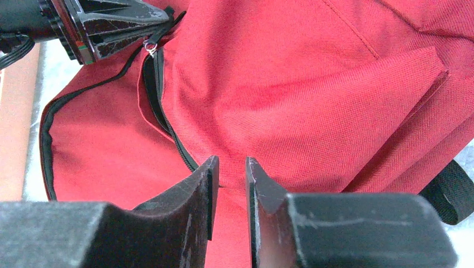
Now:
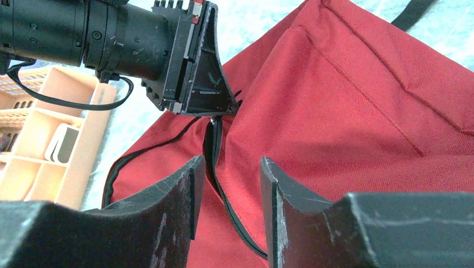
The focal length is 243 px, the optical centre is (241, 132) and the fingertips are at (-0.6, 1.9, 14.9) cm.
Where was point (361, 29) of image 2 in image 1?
out of view
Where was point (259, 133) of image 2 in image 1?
[205, 57]
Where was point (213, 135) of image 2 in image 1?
[154, 67]
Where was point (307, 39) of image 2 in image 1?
out of view
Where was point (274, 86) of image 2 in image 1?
[215, 2]
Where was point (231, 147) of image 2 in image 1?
[176, 78]
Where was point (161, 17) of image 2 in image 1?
out of view
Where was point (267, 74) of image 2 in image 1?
out of view
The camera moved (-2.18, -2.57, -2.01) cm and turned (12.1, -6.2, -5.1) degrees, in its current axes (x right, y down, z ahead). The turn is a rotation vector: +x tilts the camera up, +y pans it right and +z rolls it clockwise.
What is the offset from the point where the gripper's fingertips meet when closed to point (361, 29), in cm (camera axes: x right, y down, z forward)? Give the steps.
In image 1: out of view, so can't triangulate
Estimated depth ≈ 24.8 cm
Right of the camera ≈ 12.4 cm
Down from the camera ≈ -10.6 cm
Offset = (right, down, depth) − fingertips = (12.4, -10.6, 24.8) − (-0.6, 1.9, 14.9) = (13.0, -12.5, 9.9) cm
Between the fingers? no
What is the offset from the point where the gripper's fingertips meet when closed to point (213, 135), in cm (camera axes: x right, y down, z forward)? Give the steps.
In image 1: (154, 67)
Lens distortion: small
Without the rotation = (154, 67) rotated by (-12.1, 6.2, 5.1) degrees = (189, 115)
Shift in x = 189 − 213 = -24 px
Pixels from centre = 189 − 241 = -52 px
Depth = (focal length × move right − pixels from centre × move ahead) ÷ shift = (243 × (-2.18) − (-52) × (-2.01)) ÷ (-24) = (-529.74 − 104.52) ÷ (-24) = -634.26 ÷ (-24) = 26.4 cm
Right of the camera = (x − centre x) × depth ÷ focal length = (213 − 241) × 26.4 ÷ 243 = -3.0 cm
Down from the camera = (y − centre y) × depth ÷ focal length = (135 − 132) × 26.4 ÷ 243 = 0.3 cm
Offset = (right, down, depth) − fingertips = (-3.0, 0.3, 26.4) − (-0.6, 1.9, 14.9) = (-2.4, -1.6, 11.5) cm
Between the fingers? no
